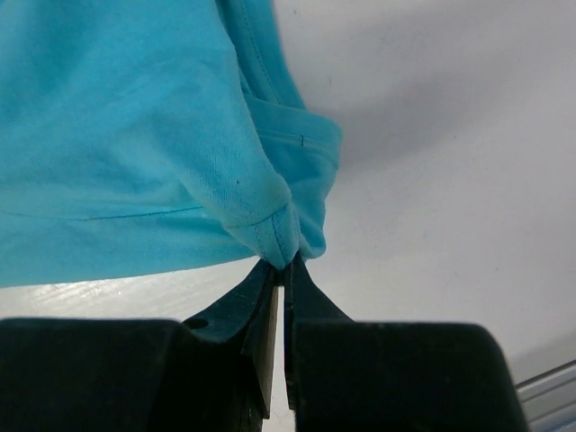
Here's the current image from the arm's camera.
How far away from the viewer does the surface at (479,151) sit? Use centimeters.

~22.2cm

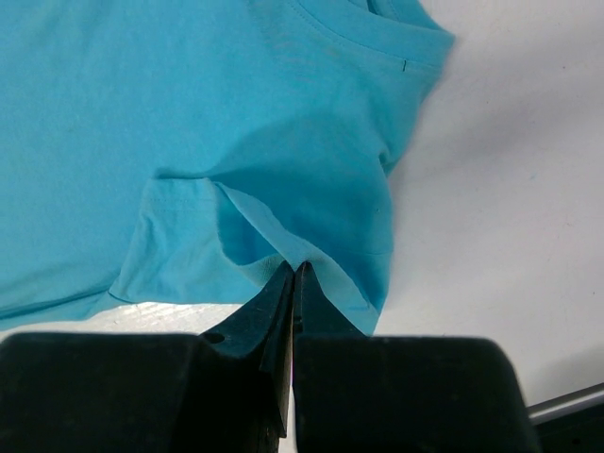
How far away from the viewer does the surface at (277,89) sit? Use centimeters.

~21.3cm

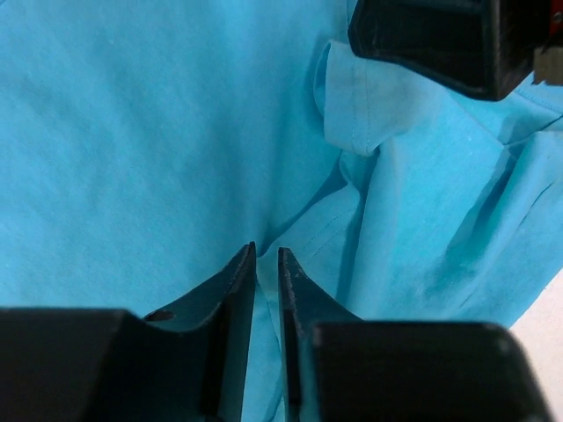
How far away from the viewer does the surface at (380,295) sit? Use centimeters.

~18.3cm

